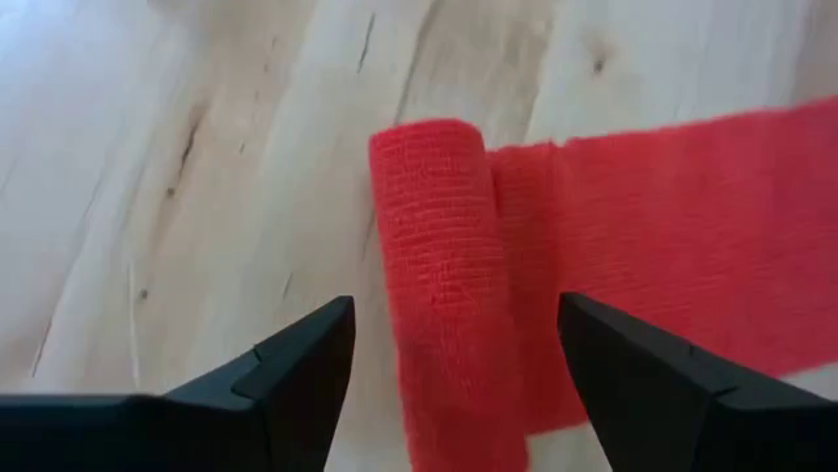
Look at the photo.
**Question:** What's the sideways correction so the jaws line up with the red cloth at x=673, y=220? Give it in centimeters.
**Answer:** Estimate: 8.1 centimeters to the right.

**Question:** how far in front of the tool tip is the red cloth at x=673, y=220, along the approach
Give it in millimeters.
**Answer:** Looks like 49 millimeters.

